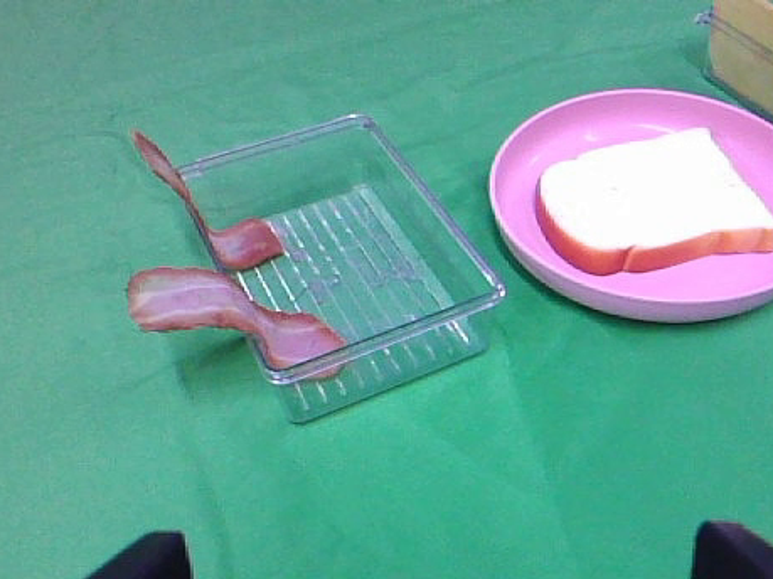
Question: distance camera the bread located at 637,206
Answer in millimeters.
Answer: approx. 512 millimeters

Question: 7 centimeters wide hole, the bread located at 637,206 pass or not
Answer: no

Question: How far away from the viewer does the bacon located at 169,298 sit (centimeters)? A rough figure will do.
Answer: approx. 41 centimeters

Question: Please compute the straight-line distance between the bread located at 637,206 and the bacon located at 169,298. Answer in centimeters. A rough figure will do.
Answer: approx. 28 centimeters

